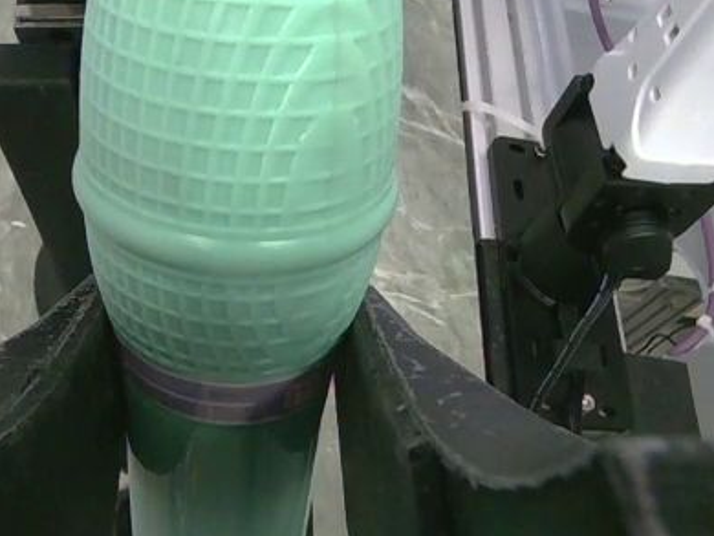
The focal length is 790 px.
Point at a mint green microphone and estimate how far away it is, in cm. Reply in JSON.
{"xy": [238, 97], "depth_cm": 8.5}
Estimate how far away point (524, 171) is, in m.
0.534
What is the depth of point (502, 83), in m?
0.590
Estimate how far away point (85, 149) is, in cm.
9.7
